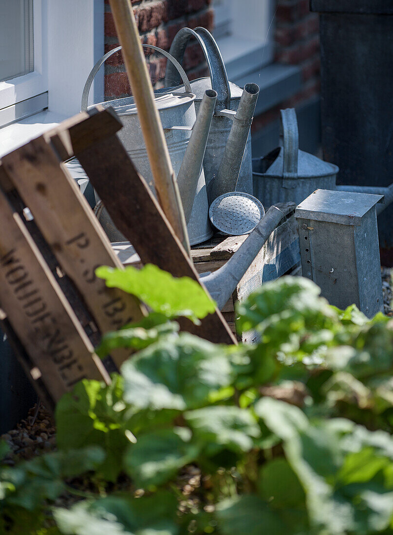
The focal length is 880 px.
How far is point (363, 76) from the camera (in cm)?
266.7
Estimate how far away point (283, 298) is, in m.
1.402
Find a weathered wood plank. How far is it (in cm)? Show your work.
Position in the image: (144, 222)
Edges: (70, 131), (227, 343)
Size in pixels = sqrt((227 - 70)^2 + (343 - 131)^2) = 264 px
Actual size ≈ 46.0 cm
Distance from the camera = focal length * actual size / size in pixels = 880 * 46.0 / 264 = 153.3 cm
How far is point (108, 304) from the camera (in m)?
1.486
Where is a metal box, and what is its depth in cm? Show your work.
Position in the image: (342, 248)
Edges: (325, 189), (366, 315)
Size in pixels = sqrt((366 - 325)^2 + (315 - 189)^2) = 133 px
Actual size ≈ 31.9 cm
Distance from the camera = focal length * actual size / size in pixels = 880 * 31.9 / 133 = 211.1 cm
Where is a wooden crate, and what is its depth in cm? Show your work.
Position in the image: (224, 250)
Edges: (124, 265), (300, 260)
Size in pixels = sqrt((300 - 124)^2 + (265 - 260)^2) = 176 px
Actual size ≈ 40.7 cm
Distance from the camera = focal length * actual size / size in pixels = 880 * 40.7 / 176 = 203.5 cm
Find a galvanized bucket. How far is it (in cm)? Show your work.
Position in the image: (174, 138)
Edges: (120, 46), (190, 244)
Size in pixels = sqrt((190 - 120)^2 + (244 - 46)^2) = 210 px
Actual size ≈ 46.2 cm
Distance from the camera = focal length * actual size / size in pixels = 880 * 46.2 / 210 = 193.6 cm
